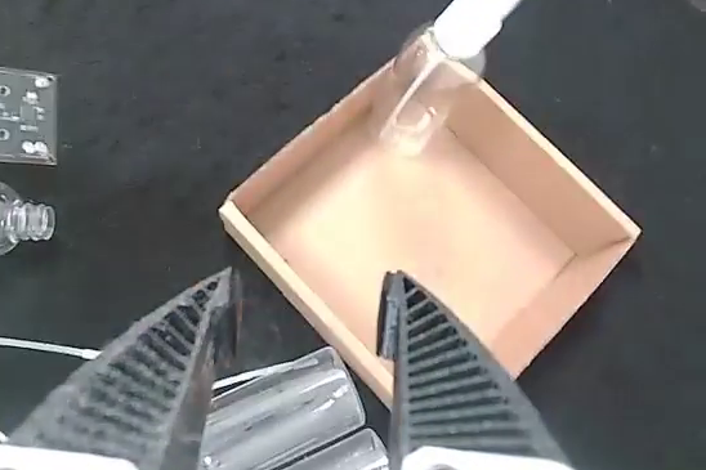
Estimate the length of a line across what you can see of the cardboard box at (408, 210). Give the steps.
Physical size ≈ 15.6 cm
Edges: (317, 120), (543, 345)
Size in the image = √((543 - 317)² + (345 - 120)²) = 319 px
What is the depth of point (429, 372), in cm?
9.5
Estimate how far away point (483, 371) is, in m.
0.095
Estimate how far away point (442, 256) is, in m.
0.334
